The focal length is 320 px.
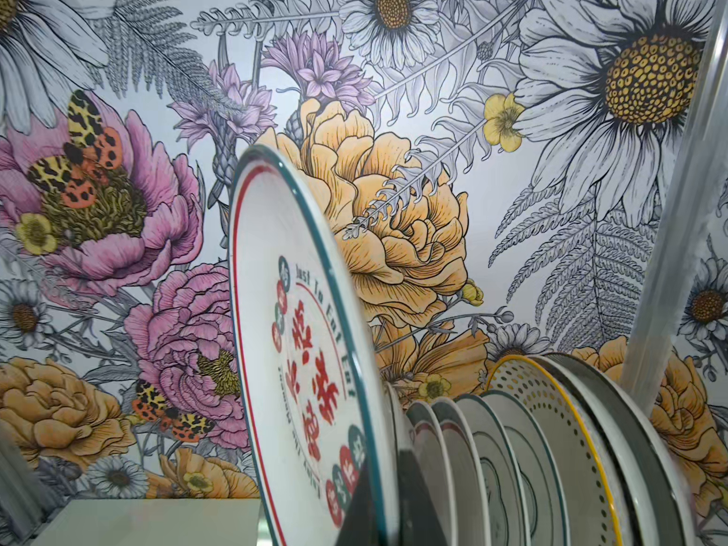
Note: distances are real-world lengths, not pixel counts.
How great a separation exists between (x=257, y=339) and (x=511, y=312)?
0.424 metres

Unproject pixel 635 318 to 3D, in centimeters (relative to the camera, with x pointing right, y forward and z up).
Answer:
(44.6, 47.8, -7.0)

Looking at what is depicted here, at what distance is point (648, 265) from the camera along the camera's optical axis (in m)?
0.449

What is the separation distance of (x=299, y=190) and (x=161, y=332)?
59.3cm

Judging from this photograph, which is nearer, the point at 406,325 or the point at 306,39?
the point at 306,39

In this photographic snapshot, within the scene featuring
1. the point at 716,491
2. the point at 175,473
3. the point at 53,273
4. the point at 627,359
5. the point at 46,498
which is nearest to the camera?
the point at 716,491

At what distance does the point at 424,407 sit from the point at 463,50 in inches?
15.75

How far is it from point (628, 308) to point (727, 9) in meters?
0.363

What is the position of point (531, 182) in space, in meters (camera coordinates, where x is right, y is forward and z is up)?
(0.240, 0.436, 0.119)

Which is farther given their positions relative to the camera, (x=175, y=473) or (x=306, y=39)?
(x=175, y=473)

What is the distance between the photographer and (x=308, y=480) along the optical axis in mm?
171

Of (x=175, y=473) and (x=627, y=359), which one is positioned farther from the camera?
(x=175, y=473)

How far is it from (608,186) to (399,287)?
329 millimetres

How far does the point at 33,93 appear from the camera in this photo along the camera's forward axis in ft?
1.531

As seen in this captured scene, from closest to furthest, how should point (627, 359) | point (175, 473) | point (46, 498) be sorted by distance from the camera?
point (627, 359) < point (175, 473) < point (46, 498)

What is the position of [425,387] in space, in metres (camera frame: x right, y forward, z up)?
(0.114, 0.557, -0.196)

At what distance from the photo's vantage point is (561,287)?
0.478 m

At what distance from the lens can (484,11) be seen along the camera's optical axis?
385 millimetres

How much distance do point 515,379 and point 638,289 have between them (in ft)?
1.106

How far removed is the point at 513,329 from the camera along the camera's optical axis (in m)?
0.508

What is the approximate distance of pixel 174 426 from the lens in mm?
634

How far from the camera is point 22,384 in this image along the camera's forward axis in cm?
62.8

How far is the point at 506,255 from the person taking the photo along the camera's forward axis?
1.547 ft
